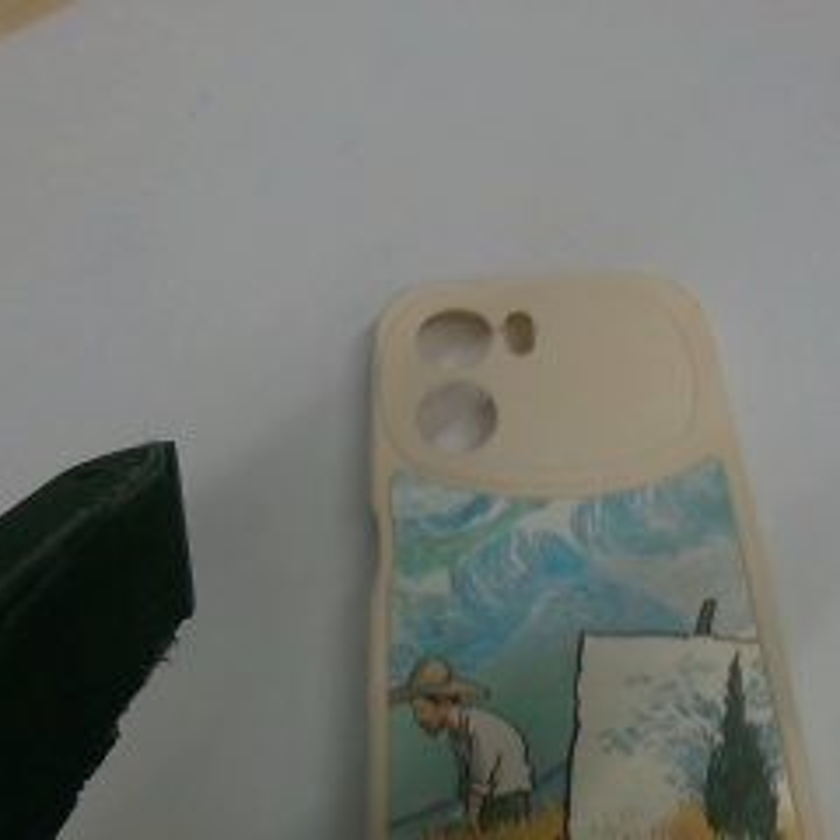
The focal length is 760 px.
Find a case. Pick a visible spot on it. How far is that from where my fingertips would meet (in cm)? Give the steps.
Where the fingertips would meet: pixel (554, 470), depth ≈ 11.4 cm
Case: pixel (572, 579), depth ≈ 15.8 cm
Ahead = object depth − fingertip depth = 15.8 − 11.4 = 4.4 cm
Right of the fingertips ≈ 0.7 cm
Down from the fingertips ≈ 2.5 cm
Straight-line distance = √(ahead² + right² + down²) = √(4.4² + 0.7² + 2.5²) = 5.1 cm
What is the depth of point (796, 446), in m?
0.18
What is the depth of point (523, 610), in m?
0.15
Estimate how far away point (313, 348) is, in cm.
19.6
